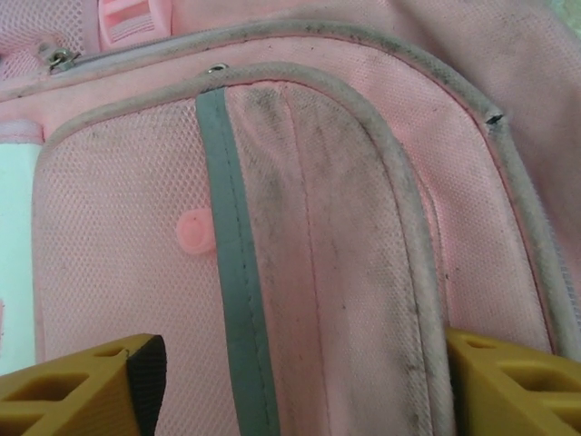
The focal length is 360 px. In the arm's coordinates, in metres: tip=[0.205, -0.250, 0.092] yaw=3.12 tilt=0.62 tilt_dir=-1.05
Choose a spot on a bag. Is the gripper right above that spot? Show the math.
Bag: pixel (275, 190)
Going straight down, the gripper lands at: (290, 344)
Gap right in the picture ≈ -0.004 m
Gap up in the picture ≈ 0.041 m
Picture right, in the arm's axes = (cos(yaw), sin(yaw)) = (cos(3.12), sin(3.12)) = (-1.000, 0.022)
Picture up, in the arm's axes = (-sin(yaw), cos(yaw)) = (-0.022, -1.000)
Move = gap right · picture right + gap up · picture up = -0.004 · (-1.000, 0.022) + 0.041 · (-0.022, -1.000) = (0.003, -0.041) m
New position = tip + move = (0.205, -0.250) + (0.003, -0.041) = (0.208, -0.291) m
Distance to move = √(0.003² + (-0.041)²) = 0.041 m
Lined up (within 0.02 m)? 0.041 ≥ 0.02, so no
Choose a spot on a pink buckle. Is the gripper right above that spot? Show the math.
Pink buckle: pixel (128, 22)
Going straight down, the gripper lands at: (290, 344)
Gap right in the picture ≈ -0.085 m
Gap up in the picture ≈ 0.122 m
Picture right, in the arm's axes = (cos(yaw), sin(yaw)) = (cos(3.12), sin(3.12)) = (-1.000, 0.022)
Picture up, in the arm's axes = (-sin(yaw), cos(yaw)) = (-0.022, -1.000)
Move = gap right · picture right + gap up · picture up = -0.085 · (-1.000, 0.022) + 0.122 · (-0.022, -1.000) = (0.082, -0.124) m
New position = tip + move = (0.205, -0.250) + (0.082, -0.124) = (0.287, -0.374) m
Distance to move = √(0.082² + (-0.124)²) = 0.149 m
Lined up (within 0.02 m)? 0.149 ≥ 0.02, so no
